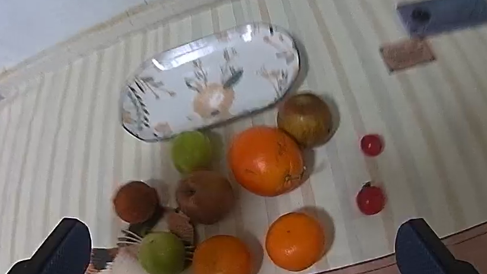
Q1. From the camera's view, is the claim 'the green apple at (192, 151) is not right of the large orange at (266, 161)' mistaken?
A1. no

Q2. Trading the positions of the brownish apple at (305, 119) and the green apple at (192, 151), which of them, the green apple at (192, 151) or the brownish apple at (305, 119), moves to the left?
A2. the brownish apple

